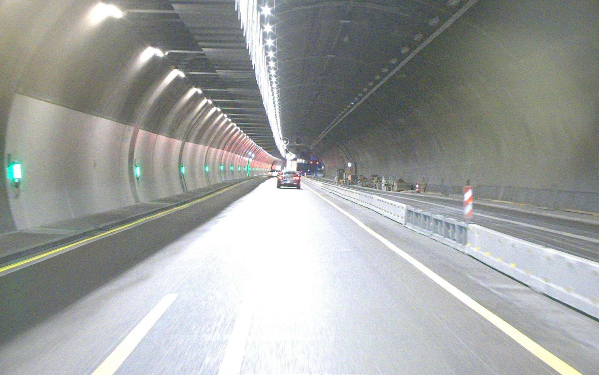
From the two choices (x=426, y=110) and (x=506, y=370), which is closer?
(x=506, y=370)

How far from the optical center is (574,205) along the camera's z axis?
133 feet

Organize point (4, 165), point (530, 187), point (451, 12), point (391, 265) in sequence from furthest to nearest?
point (530, 187) → point (451, 12) → point (4, 165) → point (391, 265)

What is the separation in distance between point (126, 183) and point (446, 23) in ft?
46.4

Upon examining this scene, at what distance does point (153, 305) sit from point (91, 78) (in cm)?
1822

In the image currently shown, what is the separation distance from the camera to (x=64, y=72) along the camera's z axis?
2576 centimetres

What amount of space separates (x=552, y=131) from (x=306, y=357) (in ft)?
119

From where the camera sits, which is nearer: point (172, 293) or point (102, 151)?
point (172, 293)

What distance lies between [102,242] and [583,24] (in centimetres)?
1692

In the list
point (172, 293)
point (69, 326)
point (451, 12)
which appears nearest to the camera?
point (69, 326)

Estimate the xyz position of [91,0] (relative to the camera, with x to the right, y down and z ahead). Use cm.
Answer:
(-455, -402, 2359)

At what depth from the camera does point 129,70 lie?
3317cm

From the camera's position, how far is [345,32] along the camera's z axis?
50899mm

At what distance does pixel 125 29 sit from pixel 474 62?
73.1 ft

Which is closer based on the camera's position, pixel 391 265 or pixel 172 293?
pixel 172 293

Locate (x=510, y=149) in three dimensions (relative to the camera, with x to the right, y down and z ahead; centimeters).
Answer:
(1044, -164, 5242)

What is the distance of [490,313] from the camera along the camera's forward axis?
1133cm

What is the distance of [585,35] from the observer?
105 feet

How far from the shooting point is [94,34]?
85.5ft

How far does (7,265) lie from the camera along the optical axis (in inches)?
637

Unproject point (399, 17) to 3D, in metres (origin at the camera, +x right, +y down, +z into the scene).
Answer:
(4.31, -6.93, 45.08)

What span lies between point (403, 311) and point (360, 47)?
46308 millimetres

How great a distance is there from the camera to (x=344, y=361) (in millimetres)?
8421
